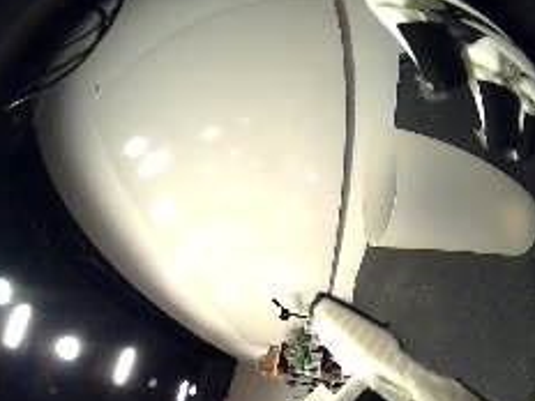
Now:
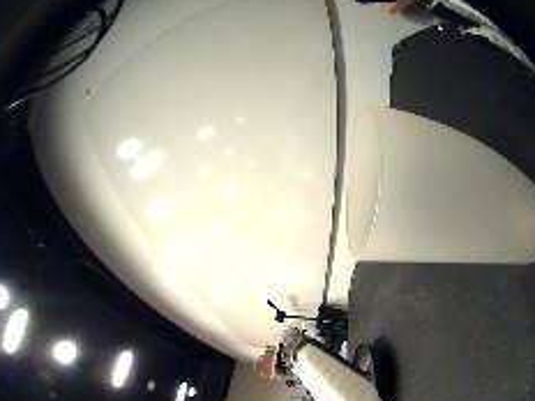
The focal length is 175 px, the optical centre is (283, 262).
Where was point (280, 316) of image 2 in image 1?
[284, 314]
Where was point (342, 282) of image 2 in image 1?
[346, 281]
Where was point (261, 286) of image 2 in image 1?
[264, 286]
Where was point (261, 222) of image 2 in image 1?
[267, 221]
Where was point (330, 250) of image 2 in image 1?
[336, 249]
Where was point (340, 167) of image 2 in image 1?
[346, 167]
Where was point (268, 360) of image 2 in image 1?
[270, 360]
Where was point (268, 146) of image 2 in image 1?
[275, 147]
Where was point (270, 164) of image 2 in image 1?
[277, 165]
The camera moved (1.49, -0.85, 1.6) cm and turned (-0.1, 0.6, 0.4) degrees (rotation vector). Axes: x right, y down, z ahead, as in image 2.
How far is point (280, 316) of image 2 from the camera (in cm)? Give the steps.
Same point in image 1: (284, 314)
Lens distortion: small
Corrected for the turn = (284, 314) rotated by (0.1, -0.6, -0.4) degrees = (283, 314)
Parallax in x = 283 - 280 = 3 px, too small to triangulate
Estimated depth ≈ 129.2 cm
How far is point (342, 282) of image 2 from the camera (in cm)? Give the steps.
Same point in image 1: (346, 281)
Lens distortion: small
Corrected for the turn = (346, 281) rotated by (0.1, -0.6, -0.4) degrees = (344, 280)
Parallax in x = 344 - 342 = 2 px, too small to triangulate
Estimated depth ≈ 102.1 cm
